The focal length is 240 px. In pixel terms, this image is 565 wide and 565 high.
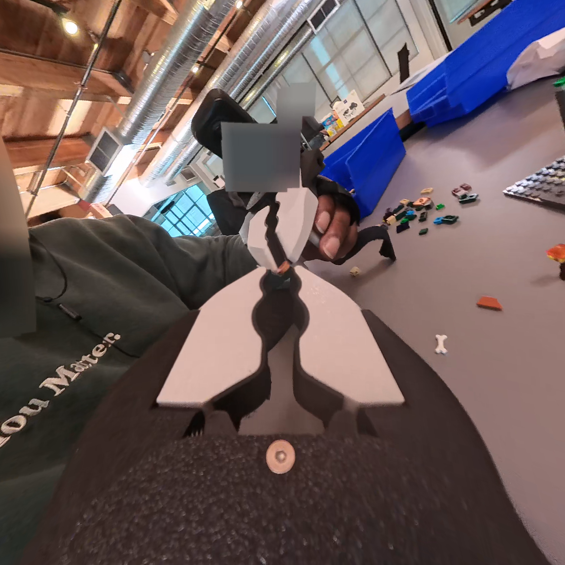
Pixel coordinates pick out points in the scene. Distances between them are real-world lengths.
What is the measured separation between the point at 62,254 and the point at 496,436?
444 millimetres

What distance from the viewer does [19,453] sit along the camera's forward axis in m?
0.17

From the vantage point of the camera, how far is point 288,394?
0.772 feet

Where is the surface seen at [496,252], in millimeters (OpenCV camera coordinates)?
(174, -24, 200)

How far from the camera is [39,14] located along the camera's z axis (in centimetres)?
230.8

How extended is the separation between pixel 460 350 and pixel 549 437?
0.191ft

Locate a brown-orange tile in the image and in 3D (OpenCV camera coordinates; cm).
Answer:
(488, 303), at (14.1, 1.5, 16.9)

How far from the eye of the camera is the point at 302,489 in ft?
0.15

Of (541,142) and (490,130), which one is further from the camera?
(490,130)

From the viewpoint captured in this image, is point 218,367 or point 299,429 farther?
point 299,429

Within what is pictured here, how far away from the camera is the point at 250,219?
0.23 meters

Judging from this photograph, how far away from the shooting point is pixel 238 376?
69 millimetres

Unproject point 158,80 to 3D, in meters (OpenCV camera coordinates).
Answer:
(-1.576, -2.559, 3.110)

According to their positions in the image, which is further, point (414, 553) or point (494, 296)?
point (494, 296)

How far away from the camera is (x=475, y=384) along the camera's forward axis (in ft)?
0.46

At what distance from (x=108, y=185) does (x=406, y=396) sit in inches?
201.85

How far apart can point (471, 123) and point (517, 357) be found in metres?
0.49

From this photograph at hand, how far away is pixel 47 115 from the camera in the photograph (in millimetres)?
3106
